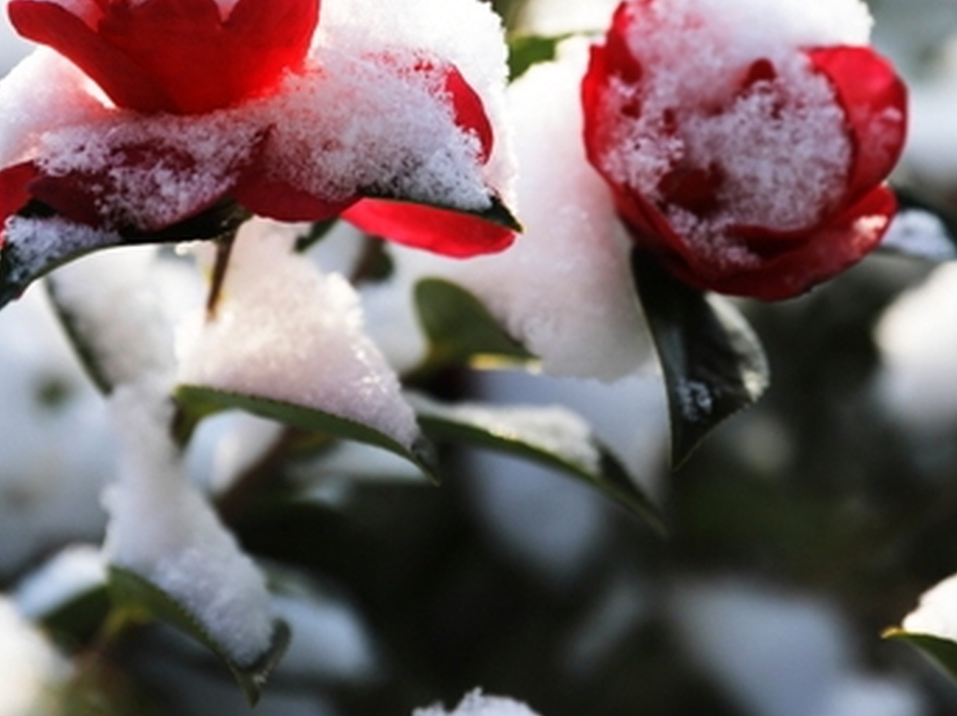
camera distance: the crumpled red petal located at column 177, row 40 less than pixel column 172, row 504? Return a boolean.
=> true
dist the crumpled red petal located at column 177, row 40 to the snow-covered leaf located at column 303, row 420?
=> 77mm
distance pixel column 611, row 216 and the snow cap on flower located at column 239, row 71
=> 91mm
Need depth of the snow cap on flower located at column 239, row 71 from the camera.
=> 399mm
